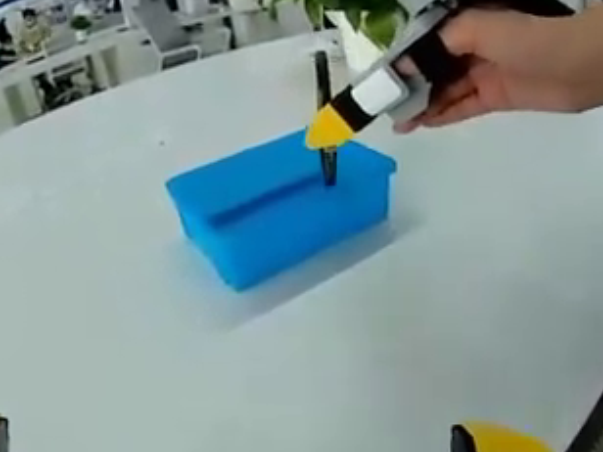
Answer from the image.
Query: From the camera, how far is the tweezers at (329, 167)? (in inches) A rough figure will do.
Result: 13 inches.
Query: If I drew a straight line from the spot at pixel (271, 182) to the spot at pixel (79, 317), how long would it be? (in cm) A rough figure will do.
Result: 22 centimetres.
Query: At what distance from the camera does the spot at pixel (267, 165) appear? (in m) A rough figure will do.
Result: 0.40 metres.
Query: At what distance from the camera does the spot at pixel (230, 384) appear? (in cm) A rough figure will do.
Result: 24 centimetres.
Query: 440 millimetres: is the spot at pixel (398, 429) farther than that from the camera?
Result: No.
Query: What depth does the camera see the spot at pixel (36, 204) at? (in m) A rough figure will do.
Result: 0.47 metres.
